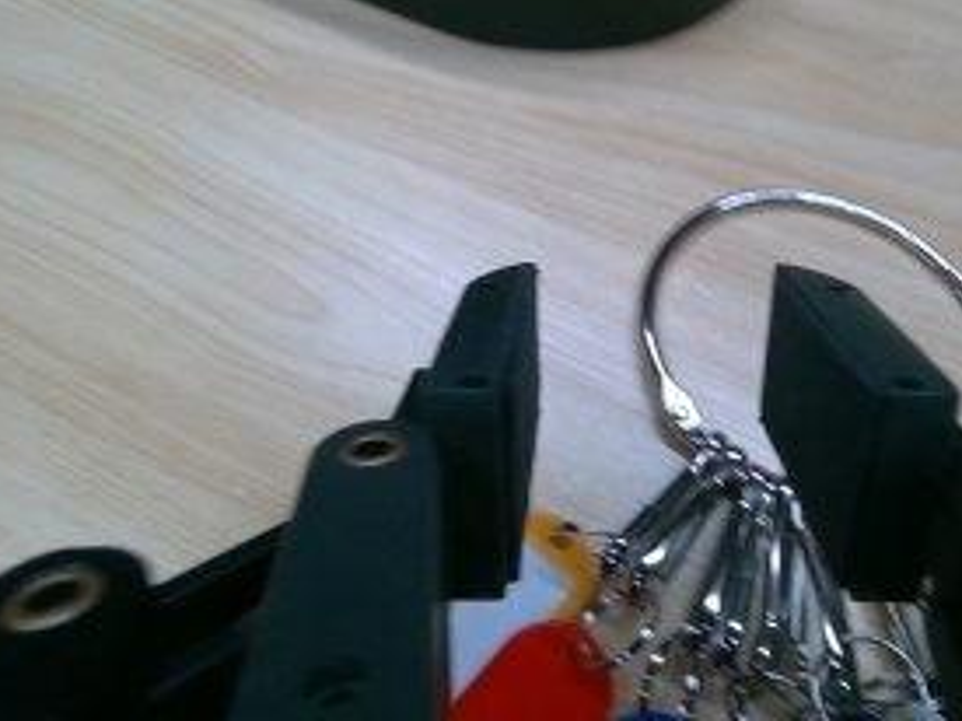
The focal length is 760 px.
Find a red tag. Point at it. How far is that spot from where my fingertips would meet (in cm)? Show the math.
Where the fingertips would meet: pixel (649, 359), depth ≈ 11.2 cm
Red tag: pixel (547, 677), depth ≈ 12.7 cm
Ahead = object depth - fingertip depth = 12.7 - 11.2 = 1.5 cm
Right of the fingertips ≈ -1.6 cm
Down from the fingertips ≈ 5.5 cm
Total distance = √(ahead² + right² + down²) = √(1.5² + (-1.6)² + 5.5²) = 5.9 cm
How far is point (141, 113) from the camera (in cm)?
19.3
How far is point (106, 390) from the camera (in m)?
0.15
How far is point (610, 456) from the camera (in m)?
0.15
